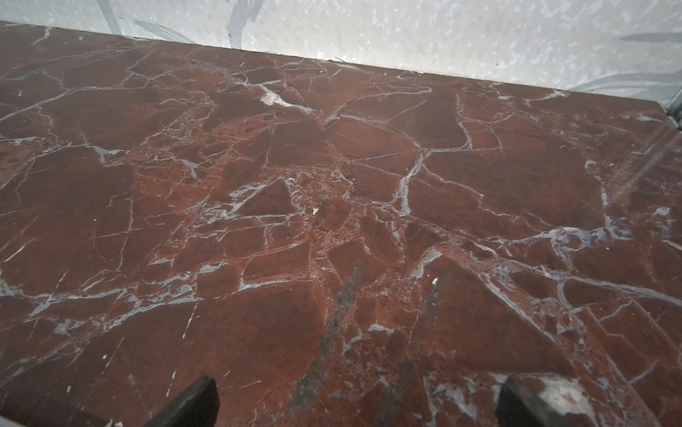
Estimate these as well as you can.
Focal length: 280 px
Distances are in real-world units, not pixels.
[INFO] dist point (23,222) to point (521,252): 37.1 centimeters
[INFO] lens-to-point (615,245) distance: 20.0 centimeters
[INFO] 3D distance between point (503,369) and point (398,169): 16.2 centimeters
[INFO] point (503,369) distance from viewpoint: 15.2 centimeters
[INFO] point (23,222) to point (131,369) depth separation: 6.6 centimeters
